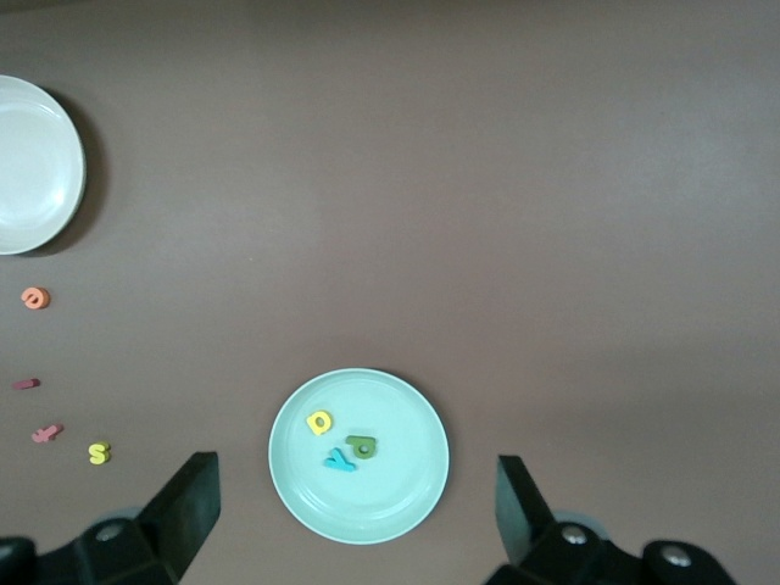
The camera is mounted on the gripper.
[request] How wide is the blue plate from the gripper's point of view? Roughly is fine.
[reply] 0.20 m
[request] Find the distance between the blue plate and the camera. Roughly is fine.
[reply] 0.54 m
